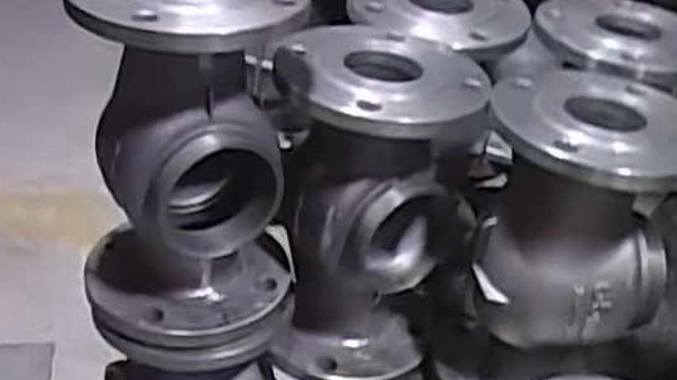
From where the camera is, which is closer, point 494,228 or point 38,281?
point 494,228

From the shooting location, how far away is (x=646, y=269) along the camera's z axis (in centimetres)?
76.1

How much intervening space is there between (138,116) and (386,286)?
0.255 meters

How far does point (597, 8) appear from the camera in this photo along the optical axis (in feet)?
3.224

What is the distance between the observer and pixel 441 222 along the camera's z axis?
102.9cm

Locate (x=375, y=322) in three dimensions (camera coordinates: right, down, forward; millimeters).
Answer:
(35, 126, 879)

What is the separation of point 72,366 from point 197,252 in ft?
1.514

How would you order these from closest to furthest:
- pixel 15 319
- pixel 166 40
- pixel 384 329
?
pixel 166 40, pixel 384 329, pixel 15 319

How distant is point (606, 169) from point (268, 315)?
0.305m

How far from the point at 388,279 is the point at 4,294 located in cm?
59.6

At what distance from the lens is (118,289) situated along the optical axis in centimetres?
80.4

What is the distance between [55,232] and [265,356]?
0.558 meters

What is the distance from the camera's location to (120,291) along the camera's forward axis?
0.793m

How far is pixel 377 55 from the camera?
2.594 feet

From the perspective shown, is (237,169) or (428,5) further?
(428,5)

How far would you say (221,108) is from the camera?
69.3 centimetres

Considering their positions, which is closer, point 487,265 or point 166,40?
point 166,40

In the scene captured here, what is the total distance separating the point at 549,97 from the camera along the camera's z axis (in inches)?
29.68

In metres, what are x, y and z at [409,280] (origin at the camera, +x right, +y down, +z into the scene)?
(0.062, 0.079, 0.817)

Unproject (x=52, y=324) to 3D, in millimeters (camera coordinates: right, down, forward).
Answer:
(-346, 162, 1120)

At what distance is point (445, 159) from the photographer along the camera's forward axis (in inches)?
35.94

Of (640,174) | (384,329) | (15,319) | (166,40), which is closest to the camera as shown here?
(166,40)

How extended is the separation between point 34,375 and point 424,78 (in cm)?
65.8
